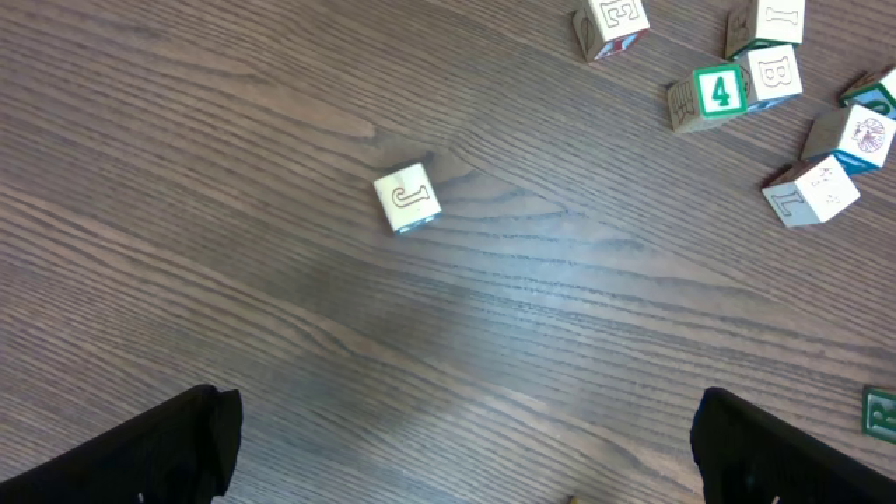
What gripper opening do I need for the whitish cube seen at [773, 83]?
1: 6.3 cm
2: 3.3 cm
2
I'd like to know the width of the pale wooden cube seen at [406, 193].
1: 6.1 cm
2: 2.9 cm
2
Depth to the whitish cube seen at [773, 83], please.
1: 65.5 cm
2: 17.4 cm
3: 27.0 cm
4: 42.1 cm
3
